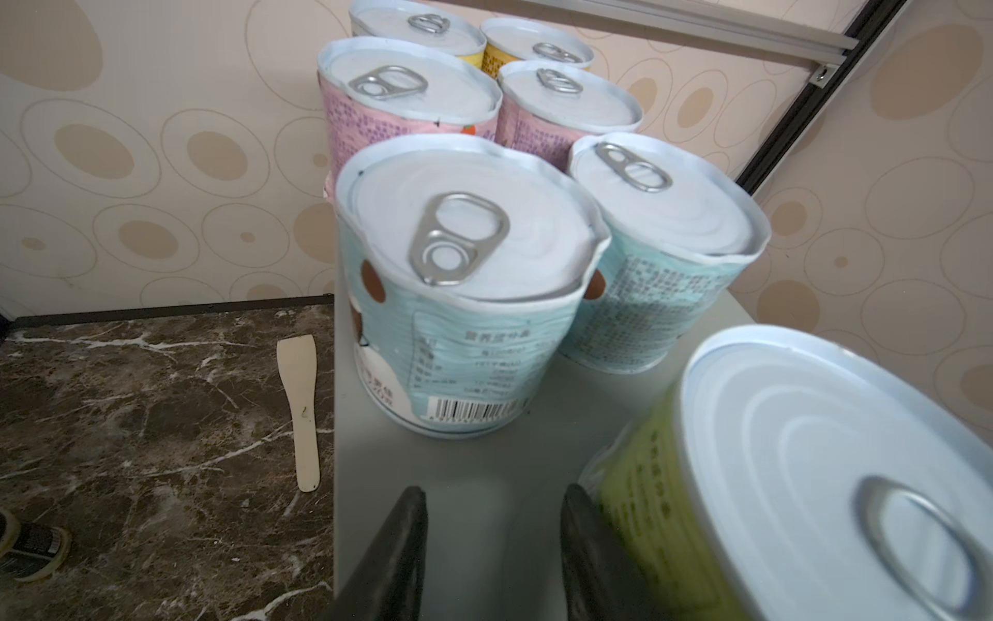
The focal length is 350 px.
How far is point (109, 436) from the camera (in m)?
0.398
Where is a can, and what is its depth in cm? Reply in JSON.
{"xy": [470, 268], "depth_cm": 8.0}
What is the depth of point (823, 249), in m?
0.597
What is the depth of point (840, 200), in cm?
57.2
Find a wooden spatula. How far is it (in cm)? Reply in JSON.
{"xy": [295, 350], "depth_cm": 50.6}
